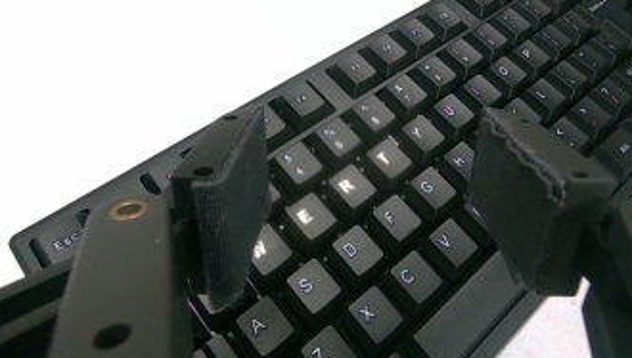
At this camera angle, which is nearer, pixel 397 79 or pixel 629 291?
pixel 629 291

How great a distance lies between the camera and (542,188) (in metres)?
0.077

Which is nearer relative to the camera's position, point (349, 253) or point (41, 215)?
point (349, 253)

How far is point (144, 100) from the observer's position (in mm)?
186

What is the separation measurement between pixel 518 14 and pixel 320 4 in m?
0.102

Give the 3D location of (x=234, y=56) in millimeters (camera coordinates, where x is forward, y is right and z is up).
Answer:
(203, -39, 59)

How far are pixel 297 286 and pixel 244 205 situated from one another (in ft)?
0.160

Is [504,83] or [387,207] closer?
[387,207]

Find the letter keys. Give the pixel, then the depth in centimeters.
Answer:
(349, 186), 14.9 centimeters

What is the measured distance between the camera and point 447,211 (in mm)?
151

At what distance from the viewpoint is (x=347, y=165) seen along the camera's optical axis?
0.158 m

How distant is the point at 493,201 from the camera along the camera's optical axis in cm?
9.5

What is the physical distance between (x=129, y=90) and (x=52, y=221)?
0.235 feet

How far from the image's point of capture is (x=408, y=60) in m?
0.183

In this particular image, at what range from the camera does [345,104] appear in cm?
17.0

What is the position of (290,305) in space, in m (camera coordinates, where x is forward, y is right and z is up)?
(0.132, -0.008, -0.040)

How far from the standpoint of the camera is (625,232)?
6.5 centimetres

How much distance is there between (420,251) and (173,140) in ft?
0.360
